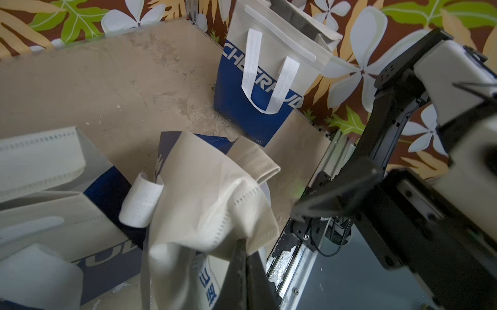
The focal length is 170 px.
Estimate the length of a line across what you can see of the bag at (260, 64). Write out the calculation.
True span ≈ 19.2 cm
Opposite edges: (225, 43), (305, 92)
Span in pixels = √((305 - 225)² + (92 - 43)²) = 94 px
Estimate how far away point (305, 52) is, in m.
0.290
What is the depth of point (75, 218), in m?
0.110
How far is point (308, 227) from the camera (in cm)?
41.3
